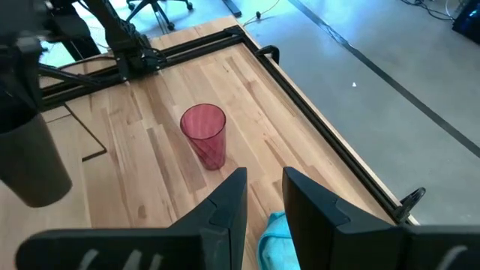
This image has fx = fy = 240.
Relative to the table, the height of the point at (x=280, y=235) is 4.5 cm.
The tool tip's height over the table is 43.6 cm.
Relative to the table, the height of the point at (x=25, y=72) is 35.3 cm.
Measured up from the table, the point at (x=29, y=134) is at 31.2 cm.
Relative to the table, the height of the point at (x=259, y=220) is 0.0 cm.
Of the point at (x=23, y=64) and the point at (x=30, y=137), the point at (x=23, y=64) is higher.
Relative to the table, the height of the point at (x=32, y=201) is 22.3 cm.
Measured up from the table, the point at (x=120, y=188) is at 0.0 cm.
